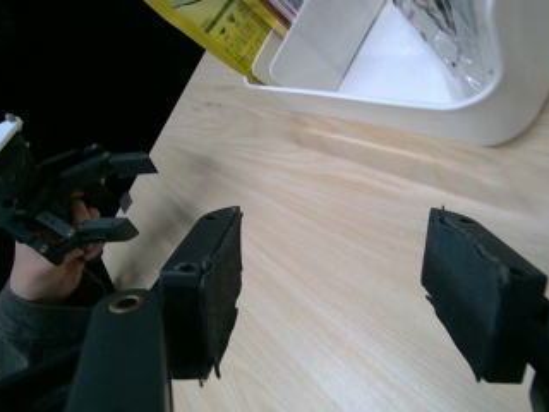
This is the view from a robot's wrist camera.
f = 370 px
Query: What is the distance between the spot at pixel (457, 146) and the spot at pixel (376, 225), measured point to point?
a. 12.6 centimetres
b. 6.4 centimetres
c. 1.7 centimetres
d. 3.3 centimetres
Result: b
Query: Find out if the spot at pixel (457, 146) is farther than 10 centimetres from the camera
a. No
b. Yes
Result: b
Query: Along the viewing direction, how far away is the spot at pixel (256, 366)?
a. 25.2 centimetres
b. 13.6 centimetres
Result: a
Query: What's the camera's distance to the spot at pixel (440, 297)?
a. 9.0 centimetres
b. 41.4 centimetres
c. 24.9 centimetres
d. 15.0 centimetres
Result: a
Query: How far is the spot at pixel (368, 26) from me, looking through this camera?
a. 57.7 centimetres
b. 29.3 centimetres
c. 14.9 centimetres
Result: b
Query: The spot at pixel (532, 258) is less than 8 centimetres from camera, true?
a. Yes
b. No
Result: b
